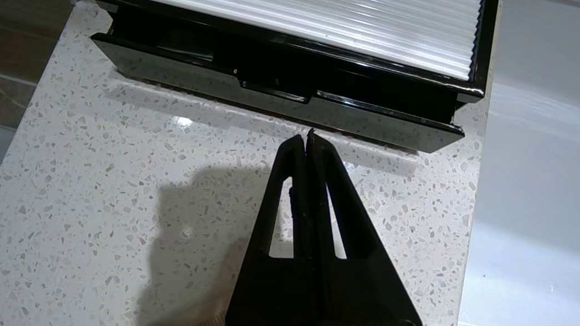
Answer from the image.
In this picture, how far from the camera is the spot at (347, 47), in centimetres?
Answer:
19.1 cm.
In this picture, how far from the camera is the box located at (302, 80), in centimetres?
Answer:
21.0 cm.
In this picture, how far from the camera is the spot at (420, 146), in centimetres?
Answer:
22.4 cm.
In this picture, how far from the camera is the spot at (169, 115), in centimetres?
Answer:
24.0 cm.
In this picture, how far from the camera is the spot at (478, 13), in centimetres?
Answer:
20.1 cm.
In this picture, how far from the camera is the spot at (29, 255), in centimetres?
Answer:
21.5 cm.
